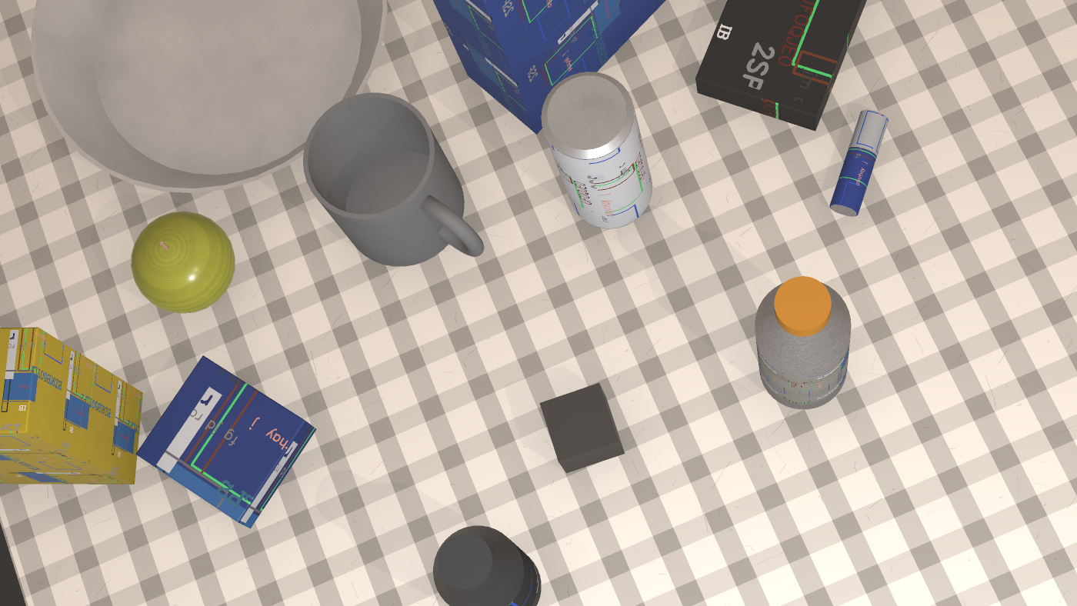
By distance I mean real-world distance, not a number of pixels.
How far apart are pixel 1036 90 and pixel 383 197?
0.417 meters

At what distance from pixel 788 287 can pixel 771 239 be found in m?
0.162

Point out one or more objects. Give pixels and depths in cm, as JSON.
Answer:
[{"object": "can", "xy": [598, 148], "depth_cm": 99.2}, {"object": "bottle", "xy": [485, 570], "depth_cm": 95.3}]

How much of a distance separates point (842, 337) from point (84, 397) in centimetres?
44.1

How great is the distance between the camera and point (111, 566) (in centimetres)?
110.7

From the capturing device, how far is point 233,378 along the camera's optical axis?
109.9 centimetres

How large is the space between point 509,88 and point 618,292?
0.144 m

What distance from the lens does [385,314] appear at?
112.6 cm

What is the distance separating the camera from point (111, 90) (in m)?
1.193

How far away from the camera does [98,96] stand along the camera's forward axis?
3.912ft

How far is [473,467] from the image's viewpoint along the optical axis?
1.090 metres

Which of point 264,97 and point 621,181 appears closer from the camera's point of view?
point 621,181

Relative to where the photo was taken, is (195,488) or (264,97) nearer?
(195,488)

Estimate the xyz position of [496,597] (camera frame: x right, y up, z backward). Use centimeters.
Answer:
(-2.3, -16.2, -97.6)

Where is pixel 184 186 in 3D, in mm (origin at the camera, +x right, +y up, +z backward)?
(-225, 74, -1125)

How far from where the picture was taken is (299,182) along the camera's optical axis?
1.159 metres

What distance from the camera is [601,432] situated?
3.433 ft
